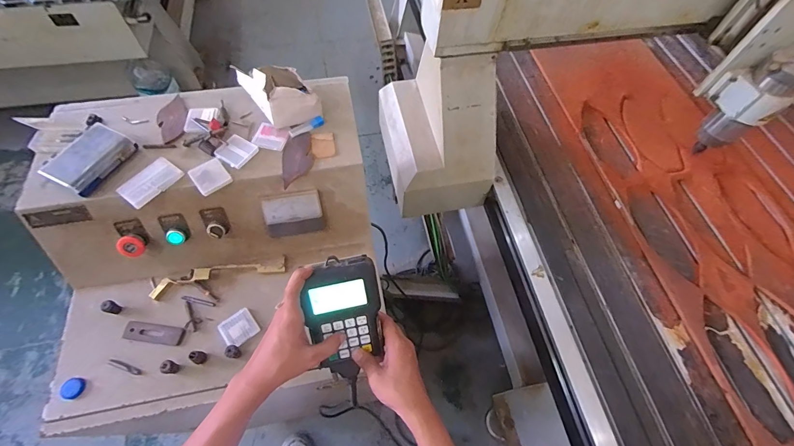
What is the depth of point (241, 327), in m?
0.614
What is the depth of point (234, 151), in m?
0.608
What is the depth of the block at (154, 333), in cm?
61.3
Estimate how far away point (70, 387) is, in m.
0.559
